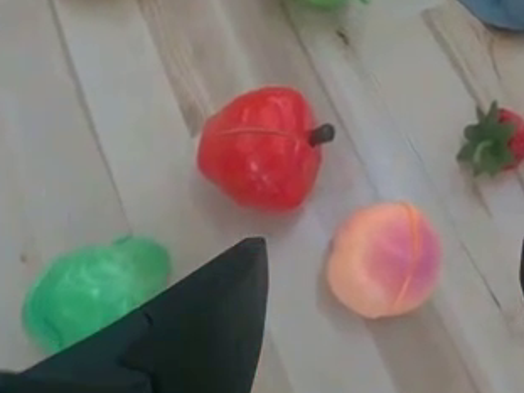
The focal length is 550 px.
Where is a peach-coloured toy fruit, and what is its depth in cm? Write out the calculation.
Location: (384, 260)
Edge pixels: (327, 260), (440, 260)
Apparent size = 440 − 327 = 113 px
Real size ≈ 5.1 cm
Distance from the camera = focal length × real size / apparent size = 550 × 5.1 / 113 = 24.8 cm
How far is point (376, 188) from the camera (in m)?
0.297
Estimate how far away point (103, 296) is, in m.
0.221
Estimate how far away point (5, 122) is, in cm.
28.3
